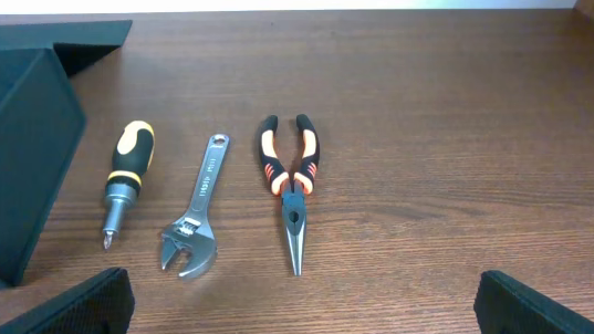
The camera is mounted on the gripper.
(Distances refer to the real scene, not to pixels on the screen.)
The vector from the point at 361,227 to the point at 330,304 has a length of 6.7 centimeters.
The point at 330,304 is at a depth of 23.4 centimeters.
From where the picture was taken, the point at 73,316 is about 7.4 centimeters away.
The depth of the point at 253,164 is 32.3 centimeters.
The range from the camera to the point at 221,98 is 39.4 centimeters.
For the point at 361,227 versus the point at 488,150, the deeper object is the point at 488,150.
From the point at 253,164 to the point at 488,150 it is 22.4 centimeters.
